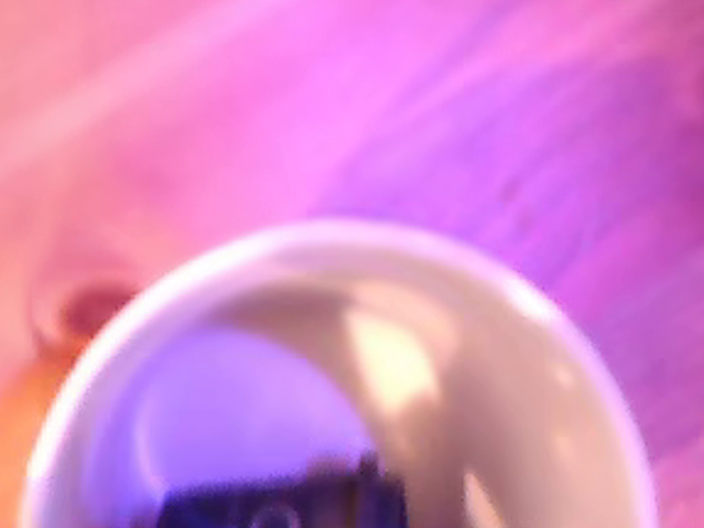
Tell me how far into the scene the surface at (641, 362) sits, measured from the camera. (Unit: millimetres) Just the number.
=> 238
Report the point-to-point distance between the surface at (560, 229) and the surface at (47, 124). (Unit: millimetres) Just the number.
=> 106
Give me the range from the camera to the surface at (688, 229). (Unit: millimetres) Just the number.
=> 241
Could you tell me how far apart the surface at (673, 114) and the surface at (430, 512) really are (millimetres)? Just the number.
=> 99
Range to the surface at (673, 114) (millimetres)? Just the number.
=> 241
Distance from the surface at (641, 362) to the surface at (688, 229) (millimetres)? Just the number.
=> 30
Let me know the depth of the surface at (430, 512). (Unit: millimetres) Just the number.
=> 211
